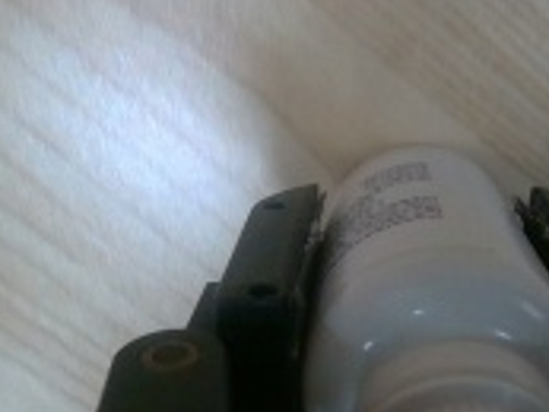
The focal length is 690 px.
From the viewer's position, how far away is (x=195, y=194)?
0.118 m

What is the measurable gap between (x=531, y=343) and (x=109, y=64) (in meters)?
0.077

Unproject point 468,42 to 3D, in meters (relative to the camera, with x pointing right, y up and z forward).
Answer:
(0.030, 0.026, 0.105)

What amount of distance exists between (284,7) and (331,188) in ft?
0.098

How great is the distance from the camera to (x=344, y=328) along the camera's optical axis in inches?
2.81

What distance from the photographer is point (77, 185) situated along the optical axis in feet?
0.391

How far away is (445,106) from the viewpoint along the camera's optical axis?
10.9cm

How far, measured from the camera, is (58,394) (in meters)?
0.135

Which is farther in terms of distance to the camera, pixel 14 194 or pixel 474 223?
pixel 14 194

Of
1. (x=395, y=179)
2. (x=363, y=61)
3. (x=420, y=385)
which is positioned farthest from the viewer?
(x=363, y=61)

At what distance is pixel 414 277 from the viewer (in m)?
0.070

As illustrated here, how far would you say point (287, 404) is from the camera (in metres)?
0.075

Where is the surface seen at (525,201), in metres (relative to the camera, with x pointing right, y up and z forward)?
(0.043, 0.001, 0.113)

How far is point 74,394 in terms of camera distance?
0.134 m

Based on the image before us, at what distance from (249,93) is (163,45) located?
0.015 m

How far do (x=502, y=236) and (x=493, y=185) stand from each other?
3.4 cm

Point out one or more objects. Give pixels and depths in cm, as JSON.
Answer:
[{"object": "small white bottle", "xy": [442, 293], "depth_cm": 6.8}]

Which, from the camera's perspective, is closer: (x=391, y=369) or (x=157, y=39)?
(x=391, y=369)
